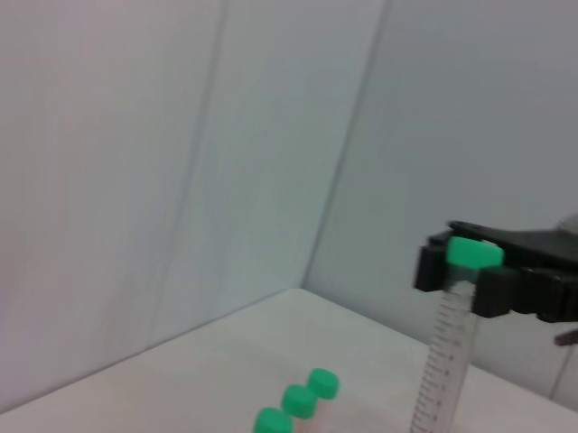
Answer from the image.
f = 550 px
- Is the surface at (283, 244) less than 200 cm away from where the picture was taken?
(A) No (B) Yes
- B
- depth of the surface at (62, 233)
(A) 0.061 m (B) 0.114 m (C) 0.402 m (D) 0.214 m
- C
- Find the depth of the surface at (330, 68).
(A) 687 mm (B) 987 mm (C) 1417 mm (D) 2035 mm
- A
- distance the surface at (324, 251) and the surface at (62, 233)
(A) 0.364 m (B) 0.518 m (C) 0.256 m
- B
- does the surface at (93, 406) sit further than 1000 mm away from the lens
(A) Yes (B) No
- B
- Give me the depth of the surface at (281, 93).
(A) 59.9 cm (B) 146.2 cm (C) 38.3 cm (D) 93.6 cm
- A
